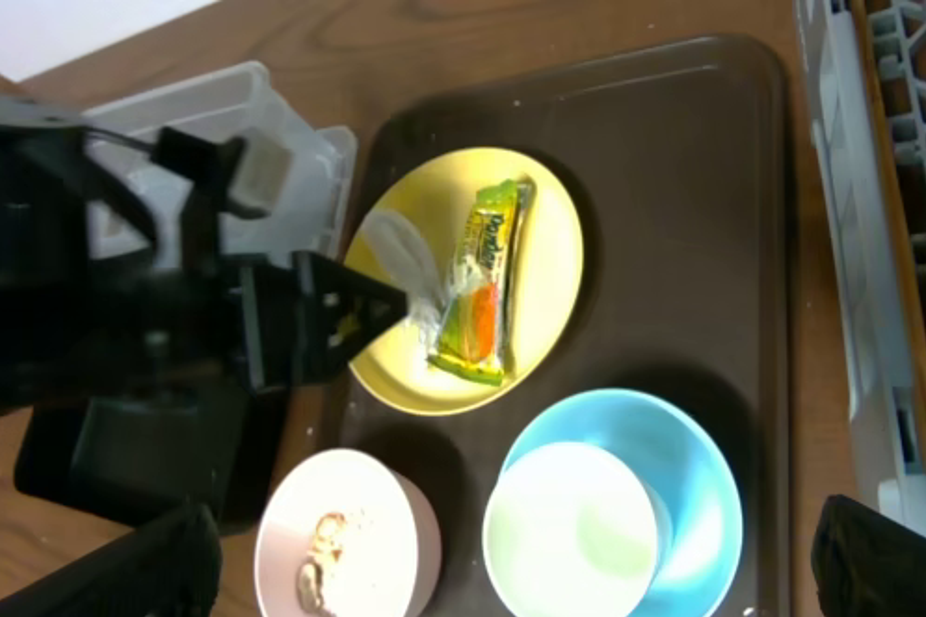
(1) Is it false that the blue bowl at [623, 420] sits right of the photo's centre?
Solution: No.
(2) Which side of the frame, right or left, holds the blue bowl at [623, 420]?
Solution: Right.
